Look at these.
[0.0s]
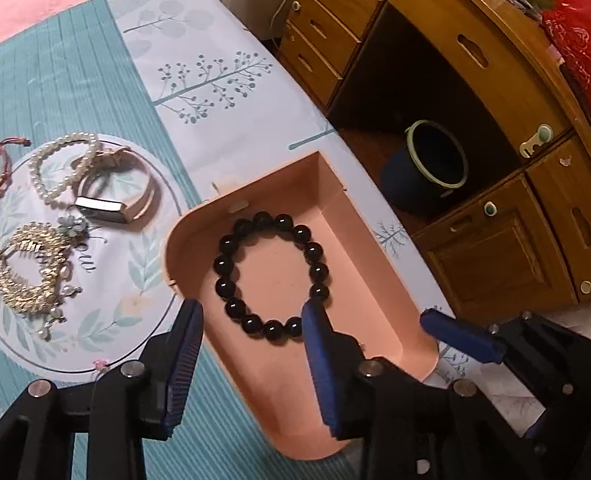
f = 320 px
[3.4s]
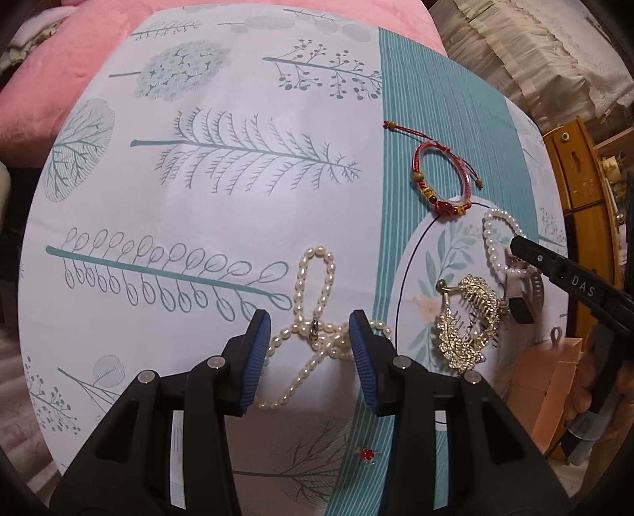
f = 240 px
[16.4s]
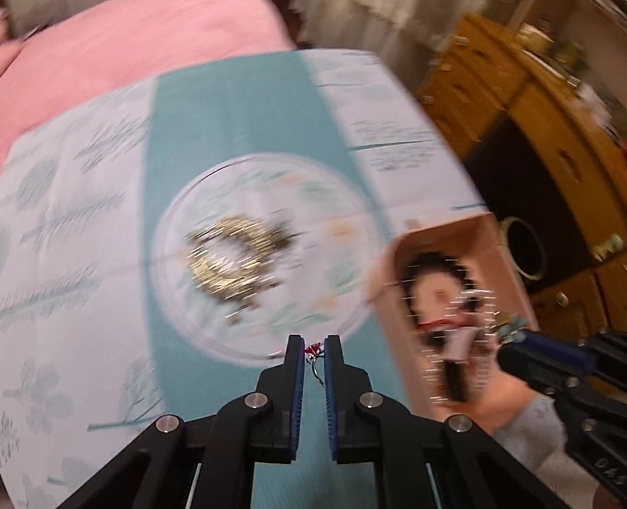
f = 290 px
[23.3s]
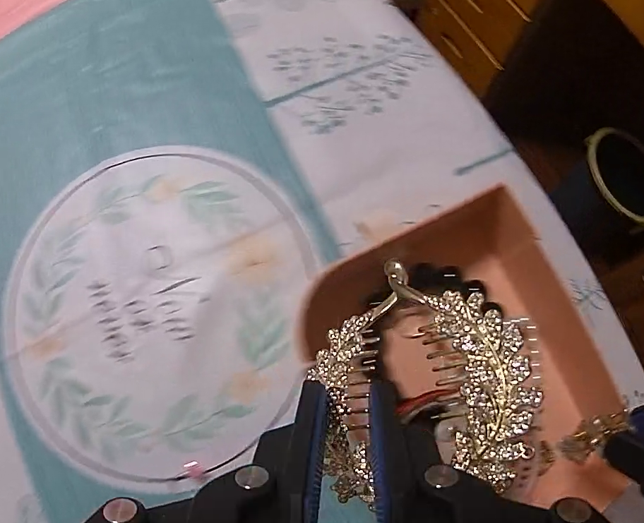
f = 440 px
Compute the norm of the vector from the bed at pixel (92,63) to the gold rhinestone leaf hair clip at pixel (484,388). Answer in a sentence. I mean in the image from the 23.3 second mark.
From the bed at pixel (92,63) to the gold rhinestone leaf hair clip at pixel (484,388) it is 346 mm.
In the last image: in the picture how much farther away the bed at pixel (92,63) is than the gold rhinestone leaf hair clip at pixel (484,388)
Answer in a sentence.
From the viewpoint, the bed at pixel (92,63) is farther than the gold rhinestone leaf hair clip at pixel (484,388) by approximately 160 mm.
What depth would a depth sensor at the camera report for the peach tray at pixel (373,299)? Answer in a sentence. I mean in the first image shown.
The distance between the camera and the peach tray at pixel (373,299) comes out to 252 mm.
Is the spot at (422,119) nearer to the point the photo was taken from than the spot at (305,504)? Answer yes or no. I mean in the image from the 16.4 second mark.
no
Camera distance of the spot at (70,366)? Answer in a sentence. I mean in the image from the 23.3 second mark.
In camera coordinates, the spot at (70,366) has a depth of 216 mm.
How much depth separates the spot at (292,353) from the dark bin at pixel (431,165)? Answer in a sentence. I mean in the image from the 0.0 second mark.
The additional distance from the camera to the dark bin at pixel (431,165), beyond the spot at (292,353), is 738 mm.
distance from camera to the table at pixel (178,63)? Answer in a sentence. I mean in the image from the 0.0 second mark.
From where the picture was taken, the table at pixel (178,63) is about 275 mm away.
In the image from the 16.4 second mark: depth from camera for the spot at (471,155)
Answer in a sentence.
The distance from the camera to the spot at (471,155) is 841 mm.
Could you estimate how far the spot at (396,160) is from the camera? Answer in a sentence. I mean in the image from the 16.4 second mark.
From the lens, the spot at (396,160) is about 311 mm away.
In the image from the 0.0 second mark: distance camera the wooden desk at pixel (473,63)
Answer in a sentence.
By my estimate, the wooden desk at pixel (473,63) is 530 mm from the camera.
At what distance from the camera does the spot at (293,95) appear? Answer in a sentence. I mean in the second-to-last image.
In camera coordinates, the spot at (293,95) has a depth of 335 mm.
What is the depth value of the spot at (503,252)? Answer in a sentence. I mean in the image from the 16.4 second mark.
From the lens, the spot at (503,252) is about 227 mm away.
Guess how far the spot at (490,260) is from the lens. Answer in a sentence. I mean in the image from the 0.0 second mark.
The spot at (490,260) lies at roughly 734 mm from the camera.
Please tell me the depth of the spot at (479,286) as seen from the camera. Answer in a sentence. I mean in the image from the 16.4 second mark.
The distance between the camera and the spot at (479,286) comes out to 259 mm.
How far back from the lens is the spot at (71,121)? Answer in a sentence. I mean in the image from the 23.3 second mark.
In camera coordinates, the spot at (71,121) has a depth of 268 mm.
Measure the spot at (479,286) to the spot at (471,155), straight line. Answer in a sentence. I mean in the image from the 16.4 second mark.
As the crow flies, the spot at (479,286) to the spot at (471,155) is 780 mm.
